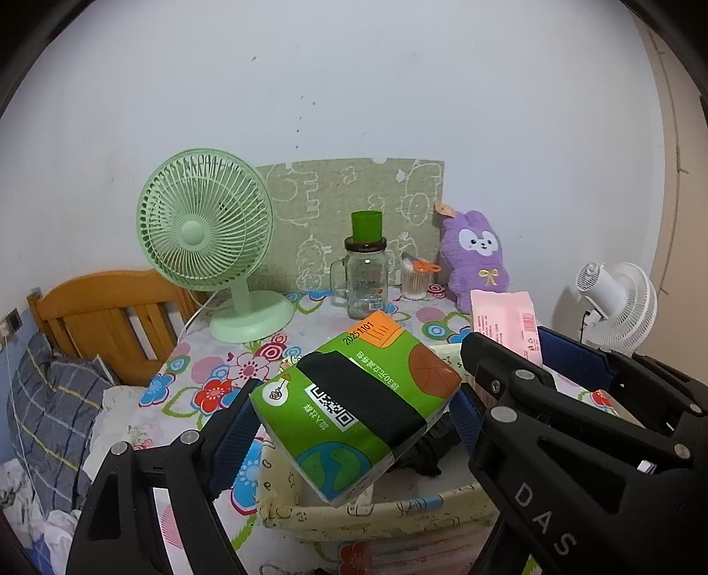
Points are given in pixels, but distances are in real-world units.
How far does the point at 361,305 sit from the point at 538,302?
0.579 meters

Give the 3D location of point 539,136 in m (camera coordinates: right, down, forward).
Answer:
(0.449, -0.426, 0.458)

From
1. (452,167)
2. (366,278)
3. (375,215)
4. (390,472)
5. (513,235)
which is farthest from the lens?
(513,235)

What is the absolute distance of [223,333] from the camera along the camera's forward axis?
453 millimetres

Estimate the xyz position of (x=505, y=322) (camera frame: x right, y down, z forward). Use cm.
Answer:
(8.0, 0.7, 13.0)

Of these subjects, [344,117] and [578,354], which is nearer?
[578,354]

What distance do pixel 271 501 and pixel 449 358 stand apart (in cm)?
20.9

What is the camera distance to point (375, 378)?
10.2 cm

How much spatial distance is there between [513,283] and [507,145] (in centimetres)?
36.5

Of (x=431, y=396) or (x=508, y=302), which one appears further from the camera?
(x=508, y=302)

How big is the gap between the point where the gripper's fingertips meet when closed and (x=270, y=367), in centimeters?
29.5

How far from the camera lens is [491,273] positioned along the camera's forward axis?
1.577ft

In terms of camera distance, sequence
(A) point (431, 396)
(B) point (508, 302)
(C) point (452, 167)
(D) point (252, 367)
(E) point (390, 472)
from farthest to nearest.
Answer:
(C) point (452, 167)
(D) point (252, 367)
(E) point (390, 472)
(B) point (508, 302)
(A) point (431, 396)

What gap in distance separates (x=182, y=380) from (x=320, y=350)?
370 mm

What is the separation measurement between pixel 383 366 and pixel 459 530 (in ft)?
0.675

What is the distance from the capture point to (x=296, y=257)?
58.0 centimetres

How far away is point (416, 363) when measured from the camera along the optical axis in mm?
108

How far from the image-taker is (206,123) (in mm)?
404

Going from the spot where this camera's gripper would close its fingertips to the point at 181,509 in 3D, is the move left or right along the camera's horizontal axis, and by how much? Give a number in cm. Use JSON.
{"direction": "left", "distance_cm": 4.1}

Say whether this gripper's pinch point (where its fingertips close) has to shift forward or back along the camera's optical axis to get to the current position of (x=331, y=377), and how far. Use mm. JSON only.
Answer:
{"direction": "back", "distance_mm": 27}

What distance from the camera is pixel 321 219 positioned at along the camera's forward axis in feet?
1.788

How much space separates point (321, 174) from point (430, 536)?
0.588 m

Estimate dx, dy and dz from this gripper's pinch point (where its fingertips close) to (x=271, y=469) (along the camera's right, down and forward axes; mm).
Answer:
(-58, 75, 26)

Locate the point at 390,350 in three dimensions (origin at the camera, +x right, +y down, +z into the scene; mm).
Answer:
(14, 17, 111)

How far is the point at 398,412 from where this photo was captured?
92 millimetres

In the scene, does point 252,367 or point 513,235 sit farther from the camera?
point 513,235

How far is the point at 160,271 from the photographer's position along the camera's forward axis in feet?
1.135
